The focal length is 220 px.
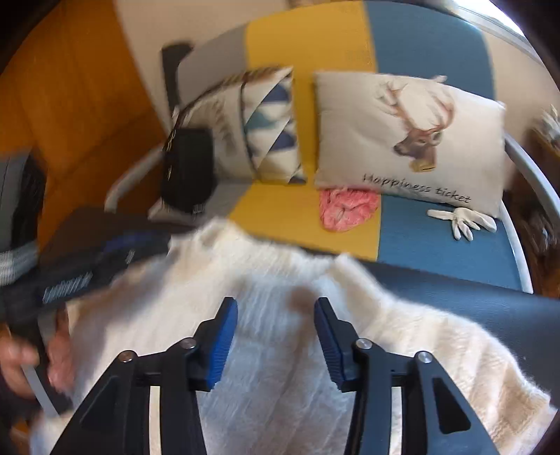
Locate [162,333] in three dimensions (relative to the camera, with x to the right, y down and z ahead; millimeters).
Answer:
(-89, 69, 142)

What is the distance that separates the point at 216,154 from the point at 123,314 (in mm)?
560

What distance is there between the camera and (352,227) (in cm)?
43.0

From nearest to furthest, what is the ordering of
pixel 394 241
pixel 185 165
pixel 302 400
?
pixel 302 400 → pixel 394 241 → pixel 185 165

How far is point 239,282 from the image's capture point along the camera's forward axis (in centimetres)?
15.9

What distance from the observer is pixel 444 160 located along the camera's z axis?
32.2cm

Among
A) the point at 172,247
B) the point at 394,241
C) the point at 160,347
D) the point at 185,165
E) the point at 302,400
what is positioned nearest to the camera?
the point at 302,400

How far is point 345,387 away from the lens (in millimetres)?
64

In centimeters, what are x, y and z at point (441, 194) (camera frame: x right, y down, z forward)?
(37.7, -11.4, 37.1)

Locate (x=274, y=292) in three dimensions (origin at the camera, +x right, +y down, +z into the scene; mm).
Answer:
(0, 33, 147)

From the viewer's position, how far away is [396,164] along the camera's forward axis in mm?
385

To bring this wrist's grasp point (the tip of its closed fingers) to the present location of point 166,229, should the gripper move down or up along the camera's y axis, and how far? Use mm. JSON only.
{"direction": "up", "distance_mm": 58}

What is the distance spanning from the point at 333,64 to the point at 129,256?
59.9cm

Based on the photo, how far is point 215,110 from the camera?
517 millimetres

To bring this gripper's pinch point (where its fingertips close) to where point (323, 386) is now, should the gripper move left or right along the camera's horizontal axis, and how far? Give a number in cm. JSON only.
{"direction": "right", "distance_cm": 2.6}

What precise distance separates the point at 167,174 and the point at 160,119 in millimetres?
859

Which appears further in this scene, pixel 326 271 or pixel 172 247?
pixel 172 247

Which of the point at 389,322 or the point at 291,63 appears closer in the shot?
the point at 389,322

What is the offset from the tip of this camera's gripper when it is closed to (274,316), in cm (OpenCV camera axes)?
(-0.2, 1.0, 0.6)

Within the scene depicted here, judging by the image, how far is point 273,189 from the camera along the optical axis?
59.1 cm

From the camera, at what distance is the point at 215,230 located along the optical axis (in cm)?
18.8

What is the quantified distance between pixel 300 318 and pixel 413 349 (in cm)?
7.7

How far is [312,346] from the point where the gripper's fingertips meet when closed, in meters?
0.034

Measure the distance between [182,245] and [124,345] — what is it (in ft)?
0.358

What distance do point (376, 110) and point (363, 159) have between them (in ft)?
0.384

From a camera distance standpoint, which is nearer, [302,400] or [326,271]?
[302,400]

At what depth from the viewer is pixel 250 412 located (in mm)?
98
